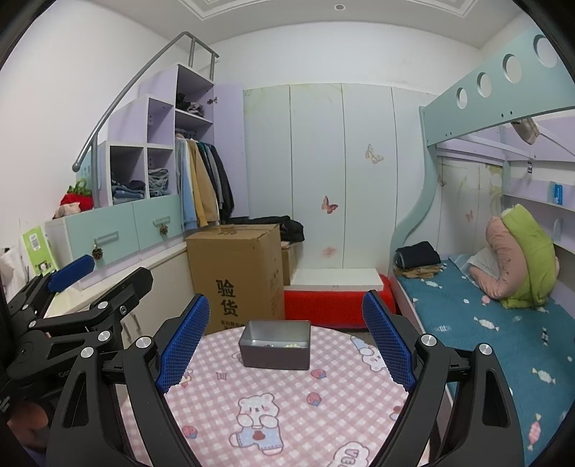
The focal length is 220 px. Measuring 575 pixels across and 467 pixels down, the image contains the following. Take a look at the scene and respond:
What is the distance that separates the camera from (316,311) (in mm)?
1480

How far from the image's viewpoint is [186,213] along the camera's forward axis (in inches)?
48.62

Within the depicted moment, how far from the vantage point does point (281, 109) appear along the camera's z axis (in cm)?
153.9

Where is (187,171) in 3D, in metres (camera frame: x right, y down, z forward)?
(-0.581, -0.411, 1.213)

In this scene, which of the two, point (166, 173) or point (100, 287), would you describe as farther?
point (166, 173)

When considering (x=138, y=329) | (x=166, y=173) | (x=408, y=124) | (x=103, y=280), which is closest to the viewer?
(x=103, y=280)

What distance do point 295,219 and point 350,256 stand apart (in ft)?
1.765

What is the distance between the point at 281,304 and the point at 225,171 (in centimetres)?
105.8

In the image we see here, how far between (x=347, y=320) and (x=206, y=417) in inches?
52.56

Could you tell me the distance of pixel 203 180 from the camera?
1.325 meters

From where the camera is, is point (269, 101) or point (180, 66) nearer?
point (180, 66)

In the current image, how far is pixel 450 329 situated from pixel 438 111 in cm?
130.4

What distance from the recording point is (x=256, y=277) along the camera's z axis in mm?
1088

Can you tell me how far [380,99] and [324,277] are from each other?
146.2 cm

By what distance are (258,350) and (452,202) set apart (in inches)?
71.33

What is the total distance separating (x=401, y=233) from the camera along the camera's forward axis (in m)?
1.560

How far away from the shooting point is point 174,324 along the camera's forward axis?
84 mm

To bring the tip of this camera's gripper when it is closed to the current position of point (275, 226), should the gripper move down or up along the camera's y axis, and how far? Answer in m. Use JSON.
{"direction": "up", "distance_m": 0.109}

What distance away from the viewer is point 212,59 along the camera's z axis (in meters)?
1.410

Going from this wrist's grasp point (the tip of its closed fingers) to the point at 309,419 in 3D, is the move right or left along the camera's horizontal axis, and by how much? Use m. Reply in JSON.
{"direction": "right", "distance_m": 0.043}

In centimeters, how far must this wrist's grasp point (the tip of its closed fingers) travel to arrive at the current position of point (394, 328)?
6.6

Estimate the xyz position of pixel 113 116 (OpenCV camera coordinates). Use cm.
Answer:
(-106.3, -76.9, 91.4)

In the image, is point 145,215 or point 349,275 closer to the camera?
point 145,215

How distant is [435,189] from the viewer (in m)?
1.408

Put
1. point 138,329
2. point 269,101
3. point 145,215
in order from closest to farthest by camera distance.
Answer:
1. point 138,329
2. point 145,215
3. point 269,101

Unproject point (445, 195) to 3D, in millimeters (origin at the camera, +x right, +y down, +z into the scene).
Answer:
(1288, -348, 1410)

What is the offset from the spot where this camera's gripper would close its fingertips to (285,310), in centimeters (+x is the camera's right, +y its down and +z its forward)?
(1.5, 46.7, 139.0)
